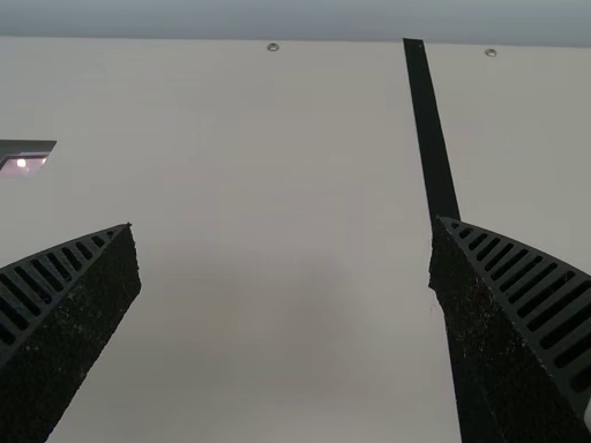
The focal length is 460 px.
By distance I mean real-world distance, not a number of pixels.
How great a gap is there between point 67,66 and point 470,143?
17.88 inches

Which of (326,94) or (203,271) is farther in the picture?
(326,94)

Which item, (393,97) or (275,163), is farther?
(393,97)

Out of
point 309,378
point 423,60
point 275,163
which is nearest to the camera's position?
point 309,378

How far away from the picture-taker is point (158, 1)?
1.922 ft

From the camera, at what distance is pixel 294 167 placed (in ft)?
1.356

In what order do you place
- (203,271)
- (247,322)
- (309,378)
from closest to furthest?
(309,378) < (247,322) < (203,271)

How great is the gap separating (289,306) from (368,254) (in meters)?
0.076

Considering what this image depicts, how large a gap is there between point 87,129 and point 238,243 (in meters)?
0.217

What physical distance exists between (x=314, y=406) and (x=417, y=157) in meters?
0.247

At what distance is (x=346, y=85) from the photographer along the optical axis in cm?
49.5

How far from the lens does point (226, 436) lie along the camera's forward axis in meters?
0.265

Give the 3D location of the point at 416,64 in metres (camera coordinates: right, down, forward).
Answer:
(0.139, -0.181, 0.521)

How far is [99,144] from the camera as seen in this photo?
441 millimetres

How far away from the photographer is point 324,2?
0.572m

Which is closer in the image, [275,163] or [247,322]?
[247,322]

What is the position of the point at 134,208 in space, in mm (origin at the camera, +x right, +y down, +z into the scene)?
(-135, -11, 386)

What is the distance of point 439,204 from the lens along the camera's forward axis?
1.249 feet

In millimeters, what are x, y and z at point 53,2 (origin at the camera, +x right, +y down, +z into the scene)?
(-308, -279, 595)

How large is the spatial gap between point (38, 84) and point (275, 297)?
1.260 ft

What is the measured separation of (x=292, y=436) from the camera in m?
0.264

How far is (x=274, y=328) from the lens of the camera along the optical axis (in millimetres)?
310

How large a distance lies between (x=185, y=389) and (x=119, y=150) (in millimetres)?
248
